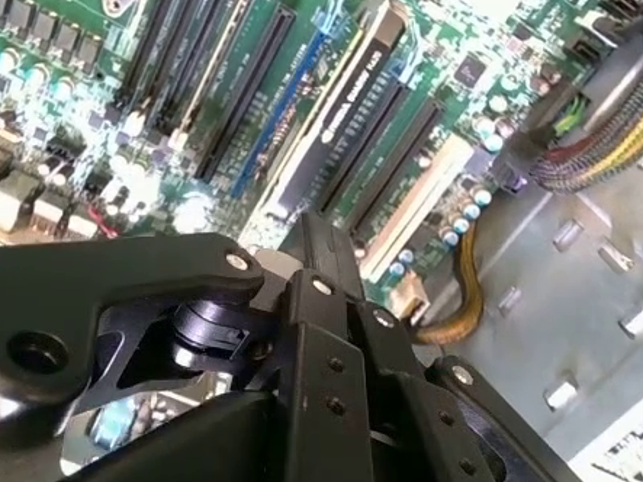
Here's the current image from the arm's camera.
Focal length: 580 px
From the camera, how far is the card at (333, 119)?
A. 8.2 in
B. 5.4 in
A
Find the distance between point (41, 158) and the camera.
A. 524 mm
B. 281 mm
B
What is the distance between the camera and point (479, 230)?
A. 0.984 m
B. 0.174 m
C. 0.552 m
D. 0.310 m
D
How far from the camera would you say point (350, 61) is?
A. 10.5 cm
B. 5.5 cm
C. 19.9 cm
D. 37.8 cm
C
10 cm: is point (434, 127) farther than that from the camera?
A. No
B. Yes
B
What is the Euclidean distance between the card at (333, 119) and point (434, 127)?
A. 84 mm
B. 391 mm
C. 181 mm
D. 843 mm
A
